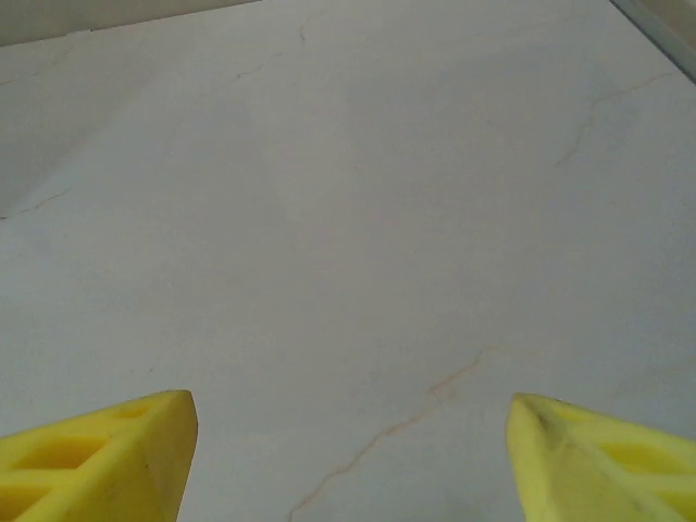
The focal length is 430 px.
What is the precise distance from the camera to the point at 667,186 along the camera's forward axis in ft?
0.732

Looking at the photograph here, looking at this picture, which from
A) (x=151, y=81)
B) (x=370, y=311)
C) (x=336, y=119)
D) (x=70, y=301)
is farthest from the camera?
(x=151, y=81)

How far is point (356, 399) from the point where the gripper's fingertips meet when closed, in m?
0.090

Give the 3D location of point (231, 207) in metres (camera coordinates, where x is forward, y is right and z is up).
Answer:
(0.250, -0.067, 0.032)

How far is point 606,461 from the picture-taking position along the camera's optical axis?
6.4 centimetres

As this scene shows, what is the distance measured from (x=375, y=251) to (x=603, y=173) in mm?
134

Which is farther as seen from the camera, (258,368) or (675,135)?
(675,135)

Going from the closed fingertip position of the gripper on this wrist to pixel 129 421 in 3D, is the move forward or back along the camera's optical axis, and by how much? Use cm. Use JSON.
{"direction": "back", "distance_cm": 1.8}

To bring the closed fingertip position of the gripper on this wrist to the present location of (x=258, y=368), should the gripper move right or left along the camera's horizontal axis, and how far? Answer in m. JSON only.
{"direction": "left", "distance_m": 0.041}

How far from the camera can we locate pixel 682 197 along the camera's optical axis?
0.219 m

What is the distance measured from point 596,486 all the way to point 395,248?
0.537 ft

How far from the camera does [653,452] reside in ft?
0.230

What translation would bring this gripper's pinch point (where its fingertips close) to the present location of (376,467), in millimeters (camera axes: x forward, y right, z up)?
(71, 11, -46)

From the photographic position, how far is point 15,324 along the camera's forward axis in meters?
0.221

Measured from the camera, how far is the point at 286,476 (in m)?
0.166

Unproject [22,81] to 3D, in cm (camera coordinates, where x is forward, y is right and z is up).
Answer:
(36.4, -27.8, 15.5)

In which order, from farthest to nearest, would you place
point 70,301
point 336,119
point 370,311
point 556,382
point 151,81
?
1. point 151,81
2. point 336,119
3. point 70,301
4. point 370,311
5. point 556,382

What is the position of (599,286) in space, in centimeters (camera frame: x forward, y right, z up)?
(19.6, 11.7, -1.2)

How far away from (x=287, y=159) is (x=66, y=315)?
15.0 centimetres

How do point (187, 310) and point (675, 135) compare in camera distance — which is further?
point (675, 135)

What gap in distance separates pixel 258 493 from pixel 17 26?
0.509 meters

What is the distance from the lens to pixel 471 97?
0.926 ft

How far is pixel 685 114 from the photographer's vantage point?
0.825ft

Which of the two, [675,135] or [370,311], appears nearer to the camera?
[370,311]

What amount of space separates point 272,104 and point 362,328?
0.612 ft

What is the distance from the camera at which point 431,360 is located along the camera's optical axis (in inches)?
7.31

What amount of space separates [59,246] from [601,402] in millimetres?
289
